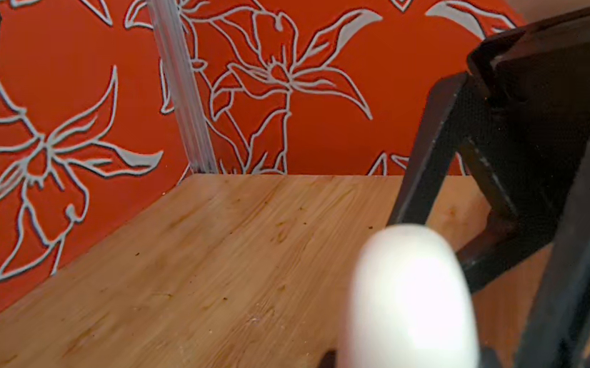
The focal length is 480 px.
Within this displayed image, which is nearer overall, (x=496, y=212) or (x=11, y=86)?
(x=496, y=212)

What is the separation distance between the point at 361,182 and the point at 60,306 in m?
0.406

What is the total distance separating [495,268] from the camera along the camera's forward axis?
152mm

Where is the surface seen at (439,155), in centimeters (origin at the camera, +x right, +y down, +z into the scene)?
(4.5, -0.8, 14.4)

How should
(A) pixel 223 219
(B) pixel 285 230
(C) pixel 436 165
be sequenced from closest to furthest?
(C) pixel 436 165
(B) pixel 285 230
(A) pixel 223 219

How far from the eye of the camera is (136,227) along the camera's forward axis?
81.7cm

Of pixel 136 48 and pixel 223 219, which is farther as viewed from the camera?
pixel 136 48

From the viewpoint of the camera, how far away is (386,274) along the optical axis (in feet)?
0.243

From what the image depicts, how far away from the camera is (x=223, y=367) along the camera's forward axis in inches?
19.94

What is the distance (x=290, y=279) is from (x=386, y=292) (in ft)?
1.738

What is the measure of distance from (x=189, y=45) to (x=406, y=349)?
3.035 ft

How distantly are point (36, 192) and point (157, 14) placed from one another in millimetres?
335

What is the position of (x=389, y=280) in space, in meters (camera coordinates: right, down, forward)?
(0.015, 0.013, 0.073)

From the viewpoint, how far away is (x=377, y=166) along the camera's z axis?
857 mm

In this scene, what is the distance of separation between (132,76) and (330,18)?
350 millimetres

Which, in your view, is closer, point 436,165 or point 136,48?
point 436,165

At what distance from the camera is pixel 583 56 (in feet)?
0.355

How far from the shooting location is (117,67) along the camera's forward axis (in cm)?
85.4

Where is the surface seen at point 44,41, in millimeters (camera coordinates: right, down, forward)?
(-340, -195, 749)

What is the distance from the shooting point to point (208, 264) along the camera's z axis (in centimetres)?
67.1

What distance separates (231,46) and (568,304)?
0.861m

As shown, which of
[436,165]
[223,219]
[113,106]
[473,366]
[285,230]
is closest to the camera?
[473,366]

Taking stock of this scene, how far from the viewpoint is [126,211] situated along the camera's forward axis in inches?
34.99
